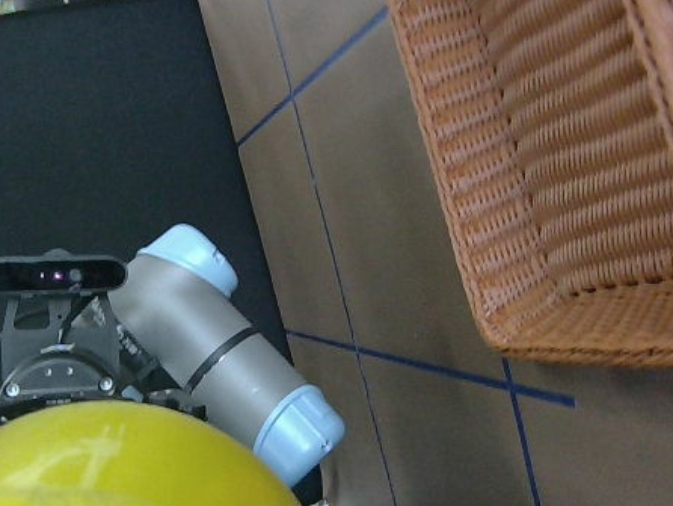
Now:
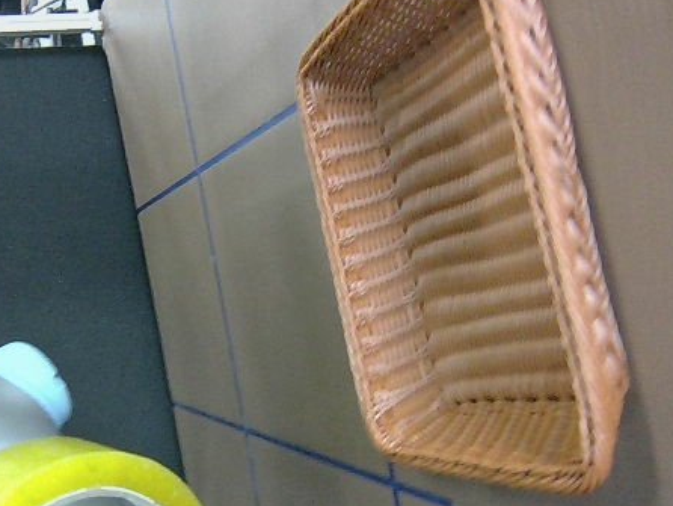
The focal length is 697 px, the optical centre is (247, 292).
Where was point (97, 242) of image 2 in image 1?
[200, 180]
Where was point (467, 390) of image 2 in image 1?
[583, 280]
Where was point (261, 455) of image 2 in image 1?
[375, 373]
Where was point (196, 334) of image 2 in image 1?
[303, 261]
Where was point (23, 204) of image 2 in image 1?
[127, 149]
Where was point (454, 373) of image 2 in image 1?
[569, 264]
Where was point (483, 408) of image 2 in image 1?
[602, 296]
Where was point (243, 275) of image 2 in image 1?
[345, 194]
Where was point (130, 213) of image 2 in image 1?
[230, 148]
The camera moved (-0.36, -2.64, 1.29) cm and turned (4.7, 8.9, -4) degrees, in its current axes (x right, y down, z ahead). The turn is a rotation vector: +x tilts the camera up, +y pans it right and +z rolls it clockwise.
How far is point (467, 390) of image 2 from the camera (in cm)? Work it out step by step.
In image 1: (583, 280)
Lens distortion: small
Corrected for the turn = (583, 280) rotated by (-4.7, -8.9, 4) degrees = (457, 355)
Parallax in y = 355 − 390 = -35 px
Pixels from centre = 355 − 292 = 63 px
Depth = (focal length × move down − pixels from centre × move ahead) / parallax = (697 × (-2.64) − 63 × 1.29) / (-35) = (-1840.08 − 81.27) / (-35) = -1921.35 / (-35) = 54.9 cm
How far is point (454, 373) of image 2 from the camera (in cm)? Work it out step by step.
In image 1: (569, 264)
Lens distortion: small
Corrected for the turn = (569, 264) rotated by (-4.7, -8.9, 4) degrees = (445, 339)
Parallax in y = 339 − 373 = -34 px
Pixels from centre = 339 − 292 = 47 px
Depth = (focal length × move down − pixels from centre × move ahead) / parallax = (697 × (-2.64) − 47 × 1.29) / (-34) = (-1840.08 − 60.63) / (-34) = -1900.71 / (-34) = 55.9 cm
